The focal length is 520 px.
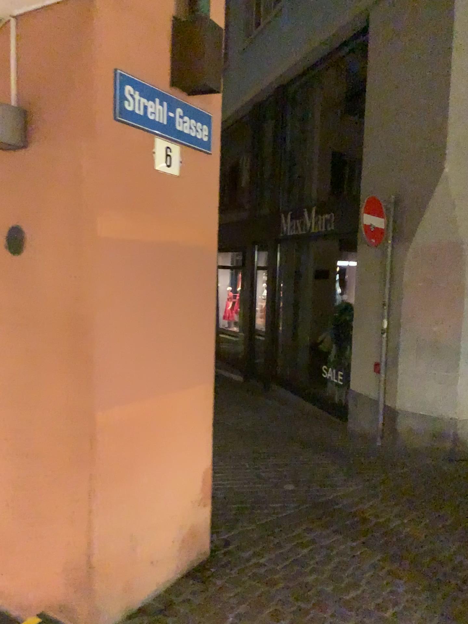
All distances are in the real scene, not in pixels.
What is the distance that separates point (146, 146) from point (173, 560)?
2170 mm

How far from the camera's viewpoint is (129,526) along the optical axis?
2486 mm

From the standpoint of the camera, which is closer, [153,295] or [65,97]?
[65,97]

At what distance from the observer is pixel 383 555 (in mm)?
3258

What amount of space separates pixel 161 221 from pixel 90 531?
4.82 feet

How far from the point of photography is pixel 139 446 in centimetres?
252

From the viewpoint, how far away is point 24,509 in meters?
2.44

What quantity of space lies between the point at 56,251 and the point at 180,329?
0.80 metres

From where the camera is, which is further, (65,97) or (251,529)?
(251,529)

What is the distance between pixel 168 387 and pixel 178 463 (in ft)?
1.52

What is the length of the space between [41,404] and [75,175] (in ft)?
3.37

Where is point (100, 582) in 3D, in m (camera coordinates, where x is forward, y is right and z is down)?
(2.38, -0.61, 1.27)

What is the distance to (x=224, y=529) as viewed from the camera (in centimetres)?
347

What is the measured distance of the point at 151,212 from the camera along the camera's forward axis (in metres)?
2.48

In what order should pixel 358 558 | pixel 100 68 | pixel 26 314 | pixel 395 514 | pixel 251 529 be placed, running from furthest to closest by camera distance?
pixel 395 514, pixel 251 529, pixel 358 558, pixel 26 314, pixel 100 68

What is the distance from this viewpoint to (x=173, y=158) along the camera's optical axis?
8.52 ft

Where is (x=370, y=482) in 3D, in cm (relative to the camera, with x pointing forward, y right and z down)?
(440, 117, 151)

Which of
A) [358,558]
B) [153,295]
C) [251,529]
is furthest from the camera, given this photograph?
[251,529]

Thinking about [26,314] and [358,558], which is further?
[358,558]

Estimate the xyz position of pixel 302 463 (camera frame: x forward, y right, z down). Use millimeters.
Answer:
(4797, 640, 1460)

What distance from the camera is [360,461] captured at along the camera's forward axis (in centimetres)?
492

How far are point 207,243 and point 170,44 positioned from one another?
1024mm

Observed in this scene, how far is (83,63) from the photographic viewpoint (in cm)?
212
